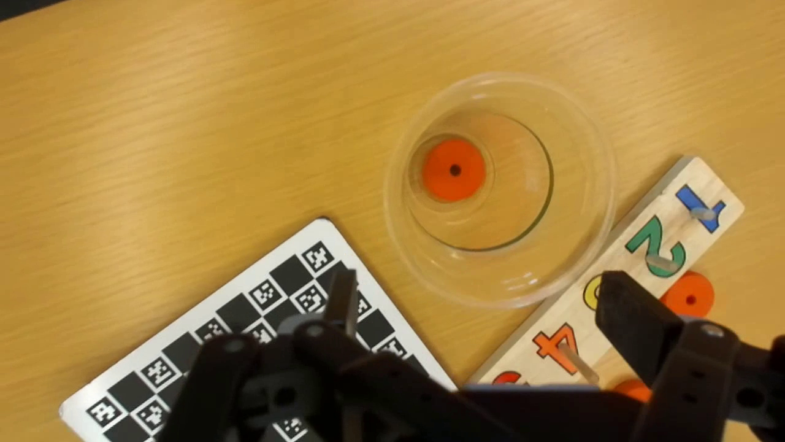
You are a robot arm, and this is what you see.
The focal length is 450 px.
I'm wondering whether the orange disc is less wide than 6 cm.
1: Yes 2: No
1: Yes
how far away is the wooden pegboard at (616, 261) from the orange disc at (454, 185)
1: 5.9 cm 2: 11.6 cm
2: 11.6 cm
